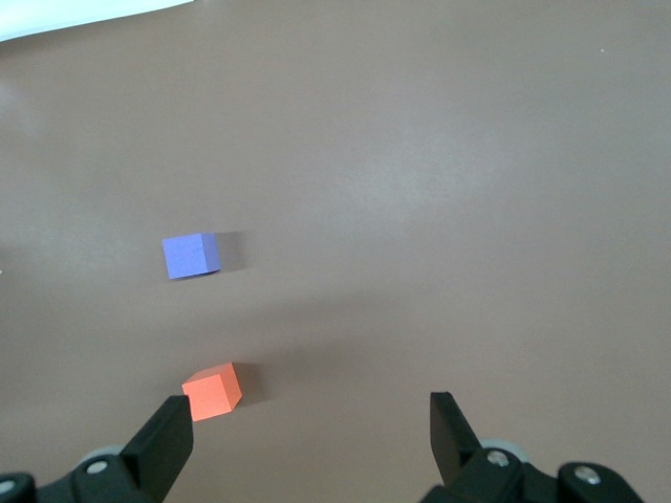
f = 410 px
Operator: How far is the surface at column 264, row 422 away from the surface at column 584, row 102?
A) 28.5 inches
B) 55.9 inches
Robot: A) 28.5 inches
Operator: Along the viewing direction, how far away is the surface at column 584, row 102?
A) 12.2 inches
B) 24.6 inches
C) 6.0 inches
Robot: B) 24.6 inches
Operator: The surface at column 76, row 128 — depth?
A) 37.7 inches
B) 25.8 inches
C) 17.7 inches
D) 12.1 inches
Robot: B) 25.8 inches
